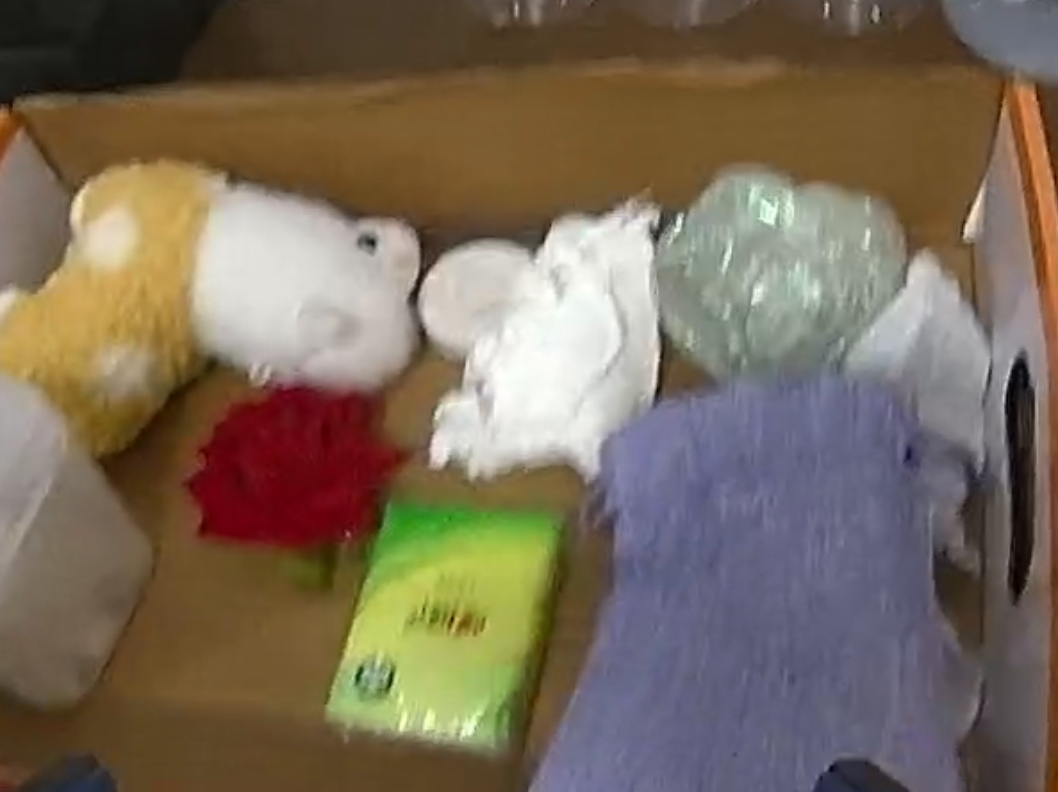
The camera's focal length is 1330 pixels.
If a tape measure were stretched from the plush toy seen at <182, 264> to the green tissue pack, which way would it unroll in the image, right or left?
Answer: right
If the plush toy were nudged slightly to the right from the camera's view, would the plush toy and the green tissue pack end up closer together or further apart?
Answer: closer together
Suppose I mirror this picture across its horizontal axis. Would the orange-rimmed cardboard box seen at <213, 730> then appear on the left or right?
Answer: left
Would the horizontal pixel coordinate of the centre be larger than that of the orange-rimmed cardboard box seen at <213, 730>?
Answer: yes
